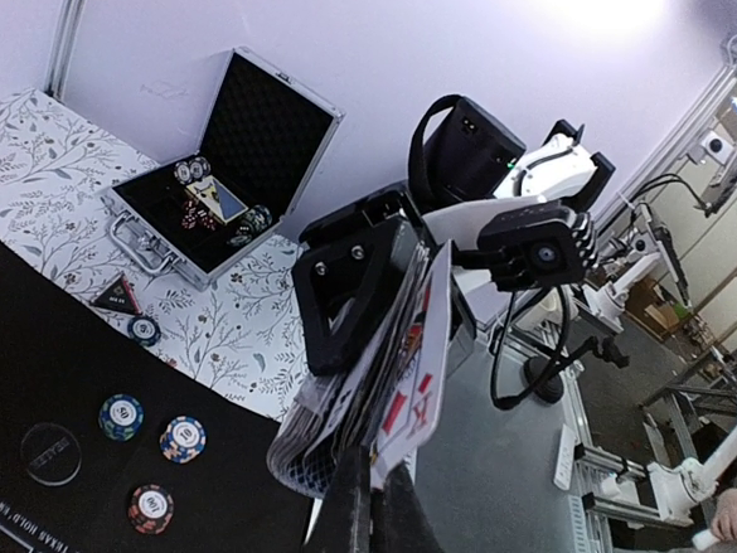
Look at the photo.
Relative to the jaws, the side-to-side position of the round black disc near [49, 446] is 0.296 meters left.
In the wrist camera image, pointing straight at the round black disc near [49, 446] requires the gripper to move down.
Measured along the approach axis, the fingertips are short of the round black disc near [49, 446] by 0.119 meters.
